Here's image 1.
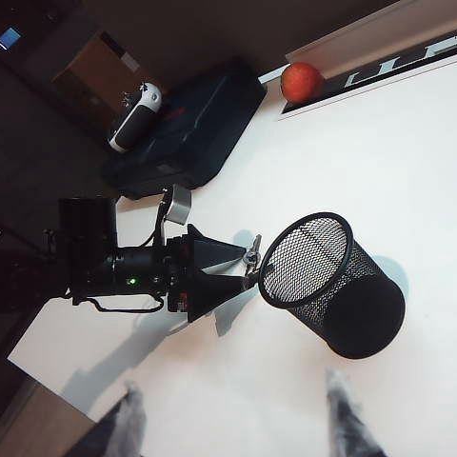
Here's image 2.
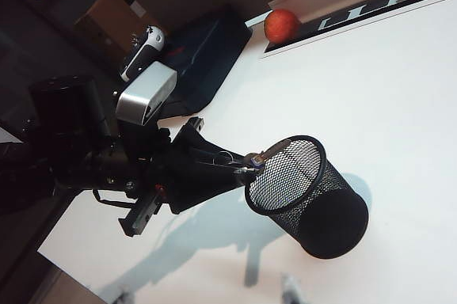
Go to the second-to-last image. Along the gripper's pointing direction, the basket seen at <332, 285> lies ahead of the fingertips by 184mm.
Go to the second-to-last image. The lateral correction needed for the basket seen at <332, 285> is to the right.
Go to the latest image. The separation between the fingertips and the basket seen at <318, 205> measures 245mm.
